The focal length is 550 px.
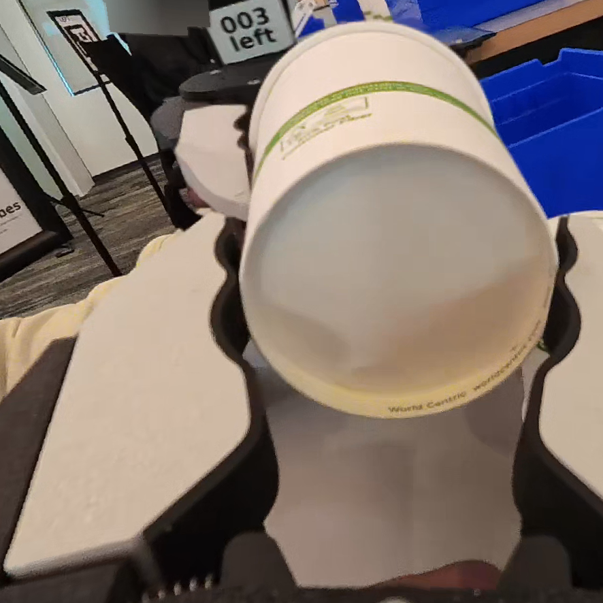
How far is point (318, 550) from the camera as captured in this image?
0.971ft

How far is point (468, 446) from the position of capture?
0.30m

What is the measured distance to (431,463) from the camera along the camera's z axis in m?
0.31

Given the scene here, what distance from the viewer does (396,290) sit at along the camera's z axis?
0.11 meters

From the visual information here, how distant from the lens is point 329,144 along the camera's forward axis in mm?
99

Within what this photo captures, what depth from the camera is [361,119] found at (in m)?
0.10

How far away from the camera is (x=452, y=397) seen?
0.382 feet

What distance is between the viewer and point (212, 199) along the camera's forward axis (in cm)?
18.7

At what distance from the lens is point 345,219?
3.96 inches
